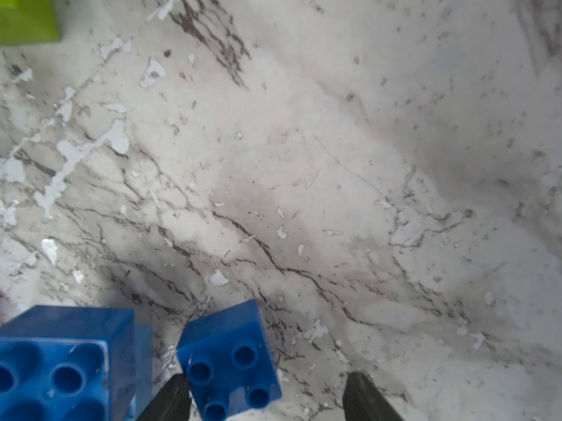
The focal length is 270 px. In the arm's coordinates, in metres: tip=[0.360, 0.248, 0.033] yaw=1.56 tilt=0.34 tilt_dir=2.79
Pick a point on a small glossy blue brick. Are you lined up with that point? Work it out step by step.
Small glossy blue brick: at (223, 352)
Spot straight below the gripper: (261, 385)
Gap right in the picture ≈ -0.014 m
Gap up in the picture ≈ 0.011 m
Picture right, in the arm's axes = (cos(yaw), sin(yaw)) = (cos(1.56), sin(1.56)) = (0.011, 1.000)
Picture up, in the arm's axes = (-sin(yaw), cos(yaw)) = (-1.000, 0.011)
Move = gap right × picture right + gap up × picture up = -0.014 × (0.011, 1.000) + 0.011 × (-1.000, 0.011) = (-0.011, -0.014) m
Target = tip + move = (0.360, 0.248) + (-0.011, -0.014) = (0.349, 0.234) m
Length of the move = √((-0.011)² + (-0.014)²) = 0.018 m
Lined up (within 0.02 m)? 0.018 < 0.02, so yes
